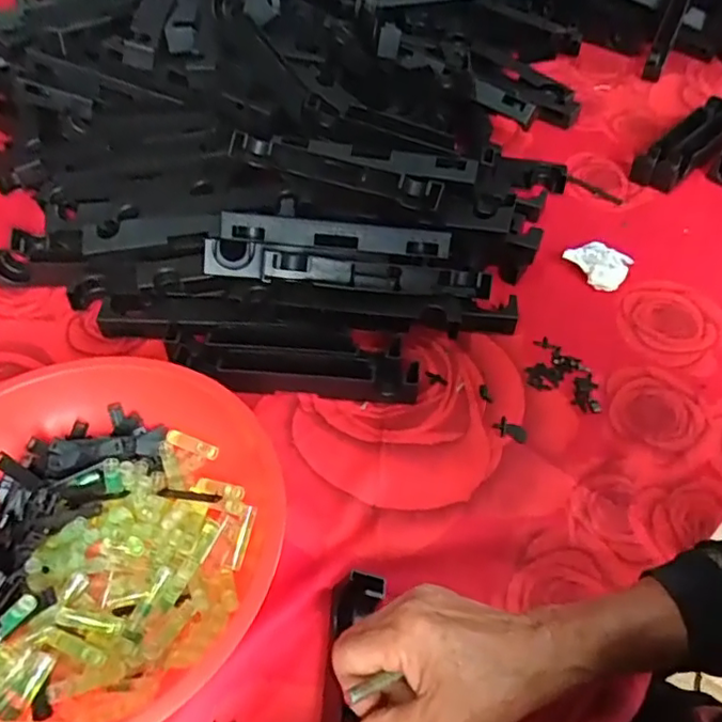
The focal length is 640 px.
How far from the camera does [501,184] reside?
0.704 meters

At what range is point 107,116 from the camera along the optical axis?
67.3 centimetres

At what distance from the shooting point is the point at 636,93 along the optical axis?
850 millimetres

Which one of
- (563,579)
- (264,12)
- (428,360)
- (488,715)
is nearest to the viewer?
(488,715)

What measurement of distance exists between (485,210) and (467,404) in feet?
0.647

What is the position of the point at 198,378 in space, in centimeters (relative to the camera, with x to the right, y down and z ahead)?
(-11.4, 1.2, 44.5)

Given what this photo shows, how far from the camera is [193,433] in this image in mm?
454

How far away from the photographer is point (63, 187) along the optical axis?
2.132ft

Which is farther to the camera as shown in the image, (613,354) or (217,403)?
(613,354)

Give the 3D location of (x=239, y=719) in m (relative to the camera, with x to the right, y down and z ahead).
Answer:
(-0.071, 0.210, 0.372)

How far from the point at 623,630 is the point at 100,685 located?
0.284 m

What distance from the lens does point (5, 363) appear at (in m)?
0.544

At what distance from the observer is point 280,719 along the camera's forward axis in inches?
14.62

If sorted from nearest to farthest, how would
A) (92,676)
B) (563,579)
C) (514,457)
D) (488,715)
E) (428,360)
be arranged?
(488,715), (92,676), (563,579), (514,457), (428,360)

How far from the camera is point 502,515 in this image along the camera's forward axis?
450 mm

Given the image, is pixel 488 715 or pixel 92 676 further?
pixel 92 676

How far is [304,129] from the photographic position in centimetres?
66.2

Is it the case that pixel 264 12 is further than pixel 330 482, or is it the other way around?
pixel 264 12

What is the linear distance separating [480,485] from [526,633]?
0.161 m

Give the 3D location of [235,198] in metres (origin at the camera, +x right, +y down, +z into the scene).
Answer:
(-0.115, -0.149, 0.582)

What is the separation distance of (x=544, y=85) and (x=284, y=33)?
34.5 cm

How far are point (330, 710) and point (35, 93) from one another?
0.657 meters

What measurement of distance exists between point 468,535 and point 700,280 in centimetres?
39.1
